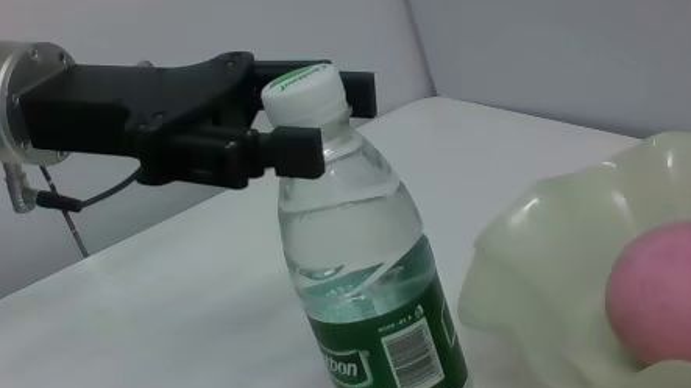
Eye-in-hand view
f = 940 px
Which item is narrower across in real life, the bottle or the cap at pixel (304,98)?
Answer: the cap
Judging by the image, which way, down or up, should the cap at pixel (304,98) go to reach the bottle?
Answer: down
